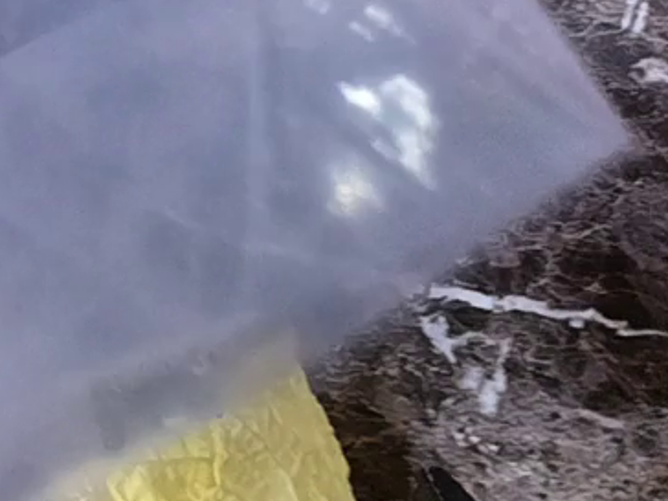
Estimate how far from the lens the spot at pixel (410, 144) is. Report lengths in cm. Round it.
18 centimeters or so.
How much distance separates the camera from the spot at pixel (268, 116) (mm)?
I'd say 181 millimeters.
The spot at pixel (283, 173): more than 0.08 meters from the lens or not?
Yep.
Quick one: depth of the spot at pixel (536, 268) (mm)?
The camera is 222 millimeters from the spot at pixel (536, 268).
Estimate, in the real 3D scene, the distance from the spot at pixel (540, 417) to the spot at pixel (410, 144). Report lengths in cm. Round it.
That's roughly 11 centimeters.
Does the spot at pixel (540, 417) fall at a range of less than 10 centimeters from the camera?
Nope.
